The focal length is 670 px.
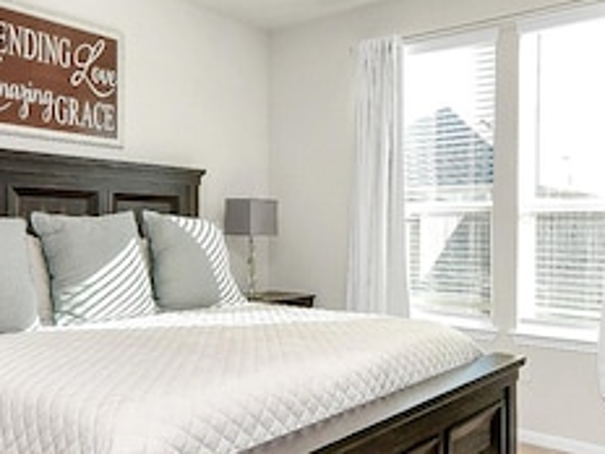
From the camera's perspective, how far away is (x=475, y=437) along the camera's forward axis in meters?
2.71

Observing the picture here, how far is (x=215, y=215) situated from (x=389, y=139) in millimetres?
1343

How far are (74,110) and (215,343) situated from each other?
2004 mm

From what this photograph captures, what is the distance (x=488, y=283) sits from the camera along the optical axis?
4.05 m

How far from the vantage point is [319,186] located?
4842 millimetres

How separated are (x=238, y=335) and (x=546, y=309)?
2092 mm

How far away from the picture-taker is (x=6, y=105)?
3.55 metres

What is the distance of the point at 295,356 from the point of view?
2.24m

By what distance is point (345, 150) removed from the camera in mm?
4669

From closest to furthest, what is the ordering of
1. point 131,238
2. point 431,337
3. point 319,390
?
point 319,390, point 431,337, point 131,238

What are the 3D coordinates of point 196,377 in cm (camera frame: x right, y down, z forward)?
(-30, 43, 192)

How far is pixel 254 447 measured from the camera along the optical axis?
1.82 meters

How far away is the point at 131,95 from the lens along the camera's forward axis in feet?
13.7

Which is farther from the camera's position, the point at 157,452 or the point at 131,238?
the point at 131,238

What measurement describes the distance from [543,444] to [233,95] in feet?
10.1

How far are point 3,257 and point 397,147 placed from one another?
2.43 meters

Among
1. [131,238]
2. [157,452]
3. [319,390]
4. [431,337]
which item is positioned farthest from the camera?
[131,238]

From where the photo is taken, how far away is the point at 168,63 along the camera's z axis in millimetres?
4404

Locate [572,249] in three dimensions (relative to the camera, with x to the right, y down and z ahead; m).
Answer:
(1.54, 0.13, 3.76)

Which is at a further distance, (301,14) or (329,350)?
(301,14)

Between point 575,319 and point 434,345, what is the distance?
1.49 meters

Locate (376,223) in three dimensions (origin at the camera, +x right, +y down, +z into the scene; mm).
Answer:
(494, -20, 4369)
